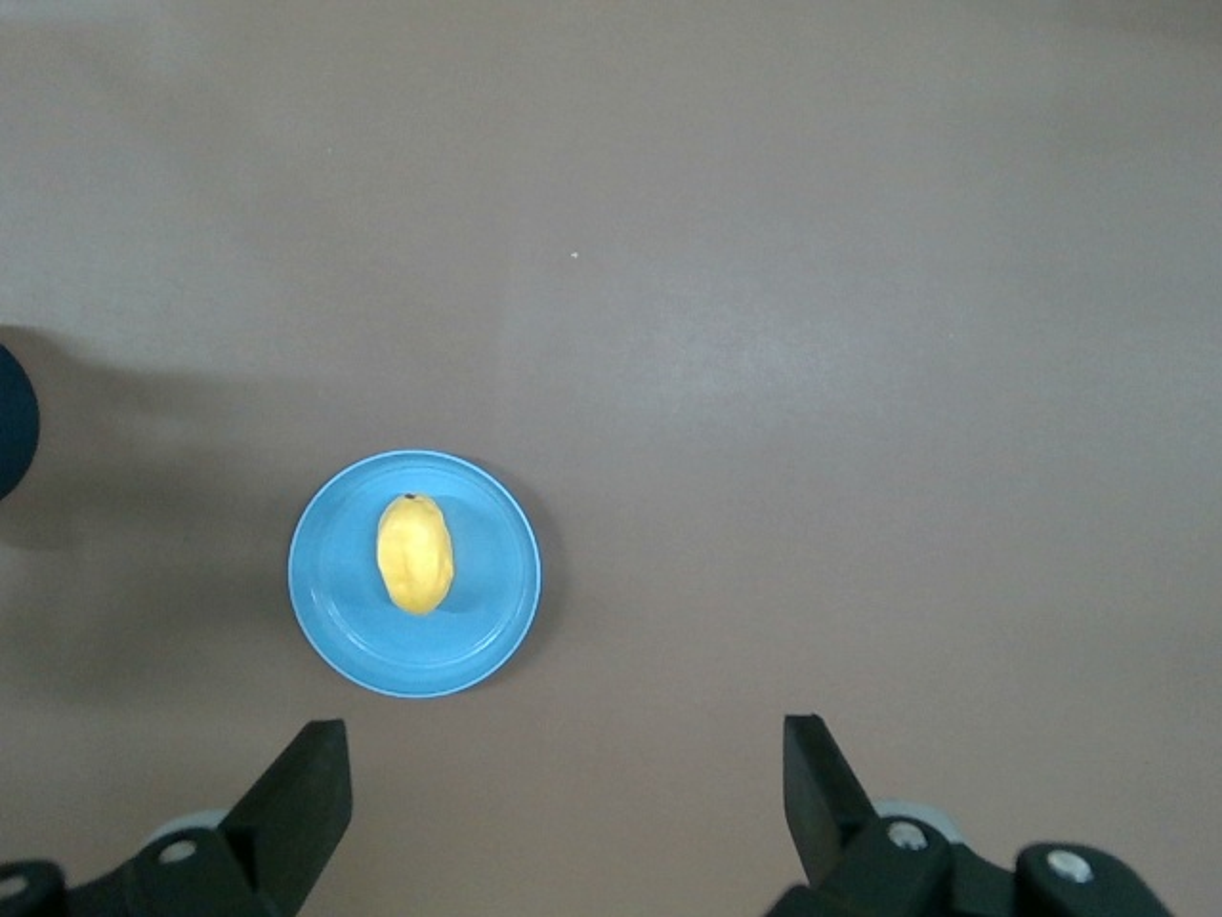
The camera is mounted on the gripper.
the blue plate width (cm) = 20
